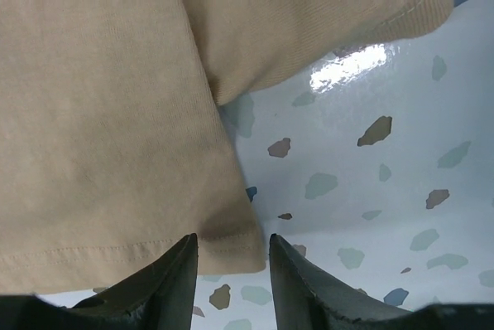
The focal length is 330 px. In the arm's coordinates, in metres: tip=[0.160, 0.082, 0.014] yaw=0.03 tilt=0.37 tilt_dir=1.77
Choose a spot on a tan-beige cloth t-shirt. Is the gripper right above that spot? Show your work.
Tan-beige cloth t-shirt: pixel (99, 153)
Spot straight below the gripper: (233, 234)
Error right in the image ~ -0.052 m
Error up in the image ~ 0.044 m
Image right, in the arm's axes = (cos(yaw), sin(yaw)) = (cos(0.03), sin(0.03)) = (1.000, 0.030)
Image up, in the arm's axes = (-sin(yaw), cos(yaw)) = (-0.030, 1.000)
Move = error right * image right + error up * image up = -0.052 * (1.000, 0.030) + 0.044 * (-0.030, 1.000) = (-0.053, 0.042) m
Goal = tip + move = (0.160, 0.082) + (-0.053, 0.042) = (0.107, 0.124) m
Distance to move = sqrt((-0.053)**2 + 0.042**2) = 0.068 m
Lined up (within 0.02 m)? 0.068 >= 0.02, so no
